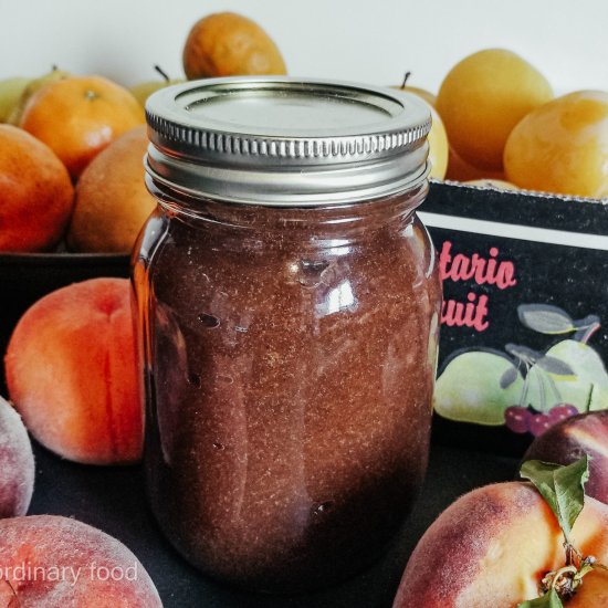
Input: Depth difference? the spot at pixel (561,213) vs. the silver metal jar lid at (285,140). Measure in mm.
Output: about 77 mm
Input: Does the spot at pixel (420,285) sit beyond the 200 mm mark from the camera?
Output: yes
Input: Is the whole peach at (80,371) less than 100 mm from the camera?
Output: no
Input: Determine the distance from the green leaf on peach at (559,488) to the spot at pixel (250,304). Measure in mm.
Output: about 89 mm
